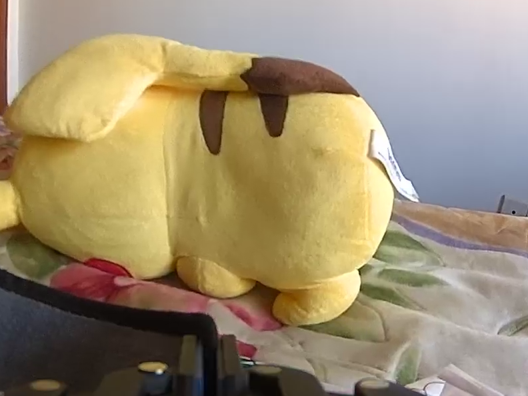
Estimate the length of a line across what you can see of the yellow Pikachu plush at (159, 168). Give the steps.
Physical size ≈ 22.0 cm
Opposite edges: (134, 275), (188, 46)
Size in pixels = √((188 − 134)² + (275 − 46)²) = 235 px
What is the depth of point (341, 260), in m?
0.402
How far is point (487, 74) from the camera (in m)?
1.146
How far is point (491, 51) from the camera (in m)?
1.118
